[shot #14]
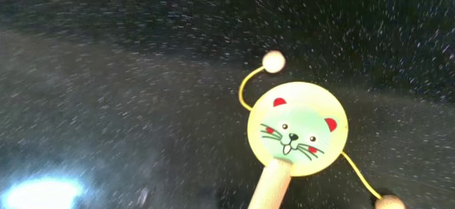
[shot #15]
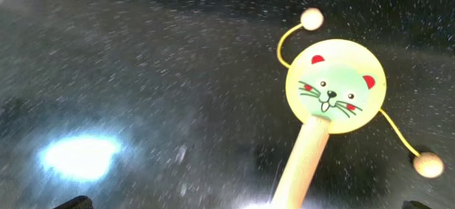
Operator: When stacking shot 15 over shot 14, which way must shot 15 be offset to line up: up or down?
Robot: down
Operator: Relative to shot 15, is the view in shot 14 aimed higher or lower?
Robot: higher
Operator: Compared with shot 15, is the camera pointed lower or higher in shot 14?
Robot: higher
